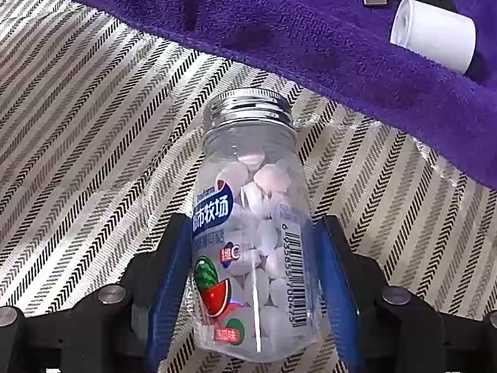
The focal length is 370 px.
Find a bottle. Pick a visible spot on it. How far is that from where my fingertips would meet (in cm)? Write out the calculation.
Where the fingertips would meet: pixel (257, 233), depth ≈ 12.9 cm
Bottle: pixel (254, 266), depth ≈ 8.8 cm
Forward = object depth − fingertip depth = 8.8 − 12.9 = -4.1 cm
Right of the fingertips ≈ -0.1 cm
Down from the fingertips ≈ -0.3 cm
Straight-line distance = √(forward² + right² + down²) = √((-4.1)² + (-0.1)² + (-0.3)²) = 4.1 cm
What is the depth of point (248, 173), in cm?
10.3
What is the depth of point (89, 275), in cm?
11.7
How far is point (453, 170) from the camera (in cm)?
13.6
